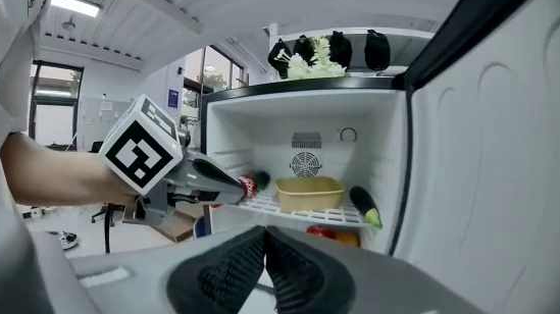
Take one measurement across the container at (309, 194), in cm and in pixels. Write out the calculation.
Actual size: about 15.1 cm
Opposite edges: (276, 194), (343, 194)
Apparent size = 343 - 276 = 67 px
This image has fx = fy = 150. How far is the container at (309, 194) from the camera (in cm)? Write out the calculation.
Depth = focal length * actual size / apparent size = 150 * 15.1 / 67 = 33.8 cm
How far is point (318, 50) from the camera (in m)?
0.226
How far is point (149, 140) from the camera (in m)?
0.122
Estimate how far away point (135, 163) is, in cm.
12.2
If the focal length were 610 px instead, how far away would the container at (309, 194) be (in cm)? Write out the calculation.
Depth = focal length * actual size / apparent size = 610 * 15.1 / 67 = 137.5 cm
